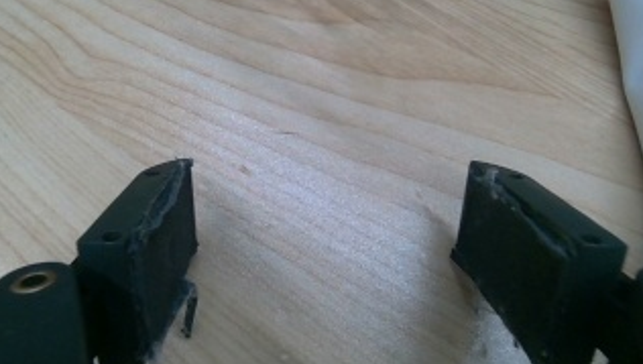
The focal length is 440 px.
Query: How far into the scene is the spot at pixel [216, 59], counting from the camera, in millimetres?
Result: Its depth is about 132 mm.
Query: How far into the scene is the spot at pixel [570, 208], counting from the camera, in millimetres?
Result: Its depth is about 75 mm.
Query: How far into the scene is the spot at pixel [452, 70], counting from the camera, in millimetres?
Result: Its depth is about 135 mm.
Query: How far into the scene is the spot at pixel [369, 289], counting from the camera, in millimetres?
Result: Its depth is about 102 mm.
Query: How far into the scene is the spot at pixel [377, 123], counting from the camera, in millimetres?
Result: Its depth is about 124 mm.
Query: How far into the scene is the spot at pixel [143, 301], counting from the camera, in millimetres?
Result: Its depth is about 64 mm.
